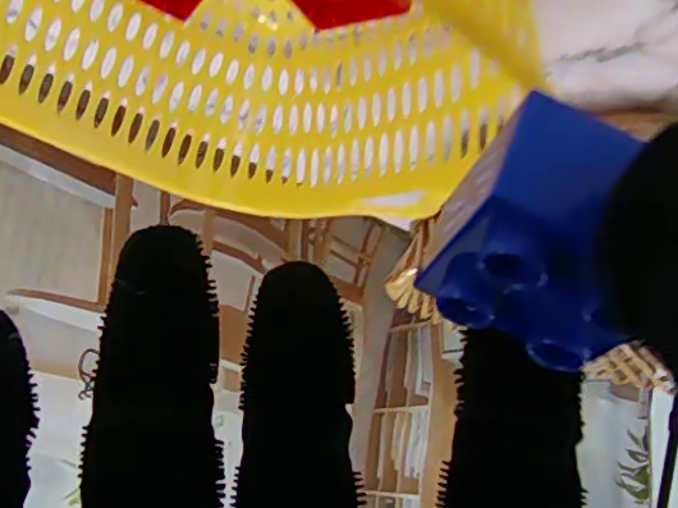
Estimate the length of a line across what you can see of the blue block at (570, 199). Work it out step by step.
Physical size ~ 2.9 cm
Edge pixels: (507, 332), (606, 125)
Apparent size = sqrt((606 - 507)**2 + (332 - 125)**2) = 229 px
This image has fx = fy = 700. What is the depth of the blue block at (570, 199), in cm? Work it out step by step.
Distance = focal length * physical size / apparent size = 700 * 2.9 / 229 = 8.9 cm
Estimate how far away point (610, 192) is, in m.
0.079
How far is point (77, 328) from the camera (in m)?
0.622
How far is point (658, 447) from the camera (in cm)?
141.3
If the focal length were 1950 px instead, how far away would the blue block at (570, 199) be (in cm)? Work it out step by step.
Distance = focal length * physical size / apparent size = 1950 * 2.9 / 229 = 24.7 cm
